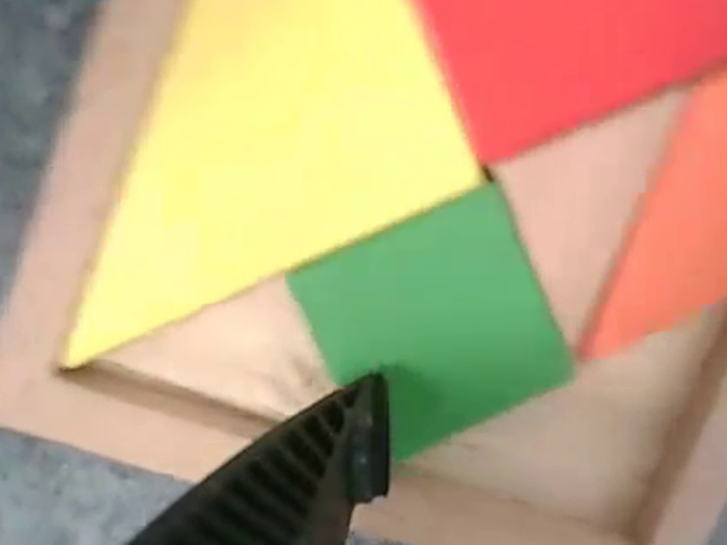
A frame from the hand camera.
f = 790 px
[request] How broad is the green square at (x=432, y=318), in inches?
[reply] I'd estimate 1.6 in.
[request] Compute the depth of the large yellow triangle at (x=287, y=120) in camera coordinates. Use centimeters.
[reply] 12.8 cm or so.
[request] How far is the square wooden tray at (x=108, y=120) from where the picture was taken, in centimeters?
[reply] Maybe 12.4 cm.
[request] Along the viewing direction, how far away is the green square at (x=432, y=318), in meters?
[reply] 0.136 m, roughly.
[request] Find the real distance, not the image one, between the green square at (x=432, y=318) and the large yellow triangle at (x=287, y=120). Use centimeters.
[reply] The distance is about 4.1 cm.
